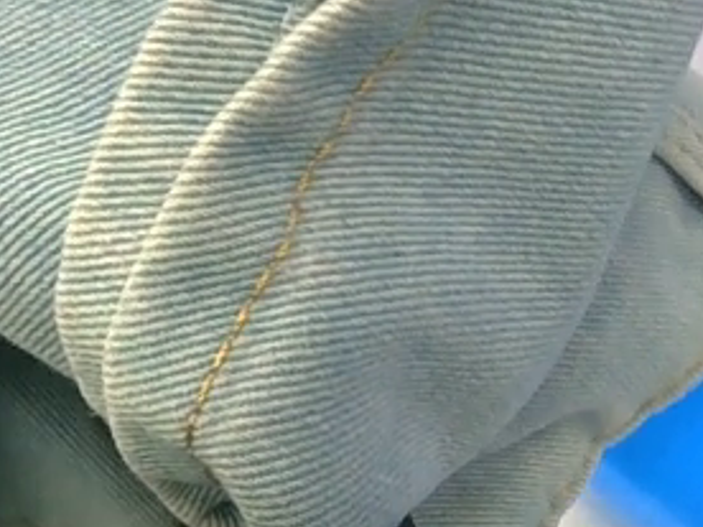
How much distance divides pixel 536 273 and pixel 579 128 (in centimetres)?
1.6

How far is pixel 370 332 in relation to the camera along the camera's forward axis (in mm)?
98

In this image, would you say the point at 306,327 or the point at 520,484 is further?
the point at 520,484

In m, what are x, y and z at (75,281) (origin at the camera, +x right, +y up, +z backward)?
(-0.027, -0.002, -0.098)

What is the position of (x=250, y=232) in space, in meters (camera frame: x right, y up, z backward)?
(-0.009, 0.003, -0.096)

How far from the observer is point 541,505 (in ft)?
0.450

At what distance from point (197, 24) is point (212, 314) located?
1.06 inches

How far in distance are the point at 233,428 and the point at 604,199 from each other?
0.048 meters

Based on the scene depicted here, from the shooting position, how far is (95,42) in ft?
0.341

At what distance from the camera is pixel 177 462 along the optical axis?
0.327 ft

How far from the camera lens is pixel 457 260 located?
0.340ft

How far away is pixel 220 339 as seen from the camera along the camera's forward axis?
9.6cm

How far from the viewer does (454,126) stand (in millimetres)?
102

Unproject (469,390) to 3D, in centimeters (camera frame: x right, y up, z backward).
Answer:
(1.3, -1.4, -10.8)

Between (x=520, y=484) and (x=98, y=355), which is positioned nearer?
(x=98, y=355)

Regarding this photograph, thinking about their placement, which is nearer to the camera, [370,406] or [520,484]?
[370,406]

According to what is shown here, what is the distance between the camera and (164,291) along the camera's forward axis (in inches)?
3.75

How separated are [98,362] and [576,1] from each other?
5.9 cm

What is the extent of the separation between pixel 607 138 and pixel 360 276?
32 mm

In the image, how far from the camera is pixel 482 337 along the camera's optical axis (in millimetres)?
106

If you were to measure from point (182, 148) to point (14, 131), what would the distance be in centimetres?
1.8
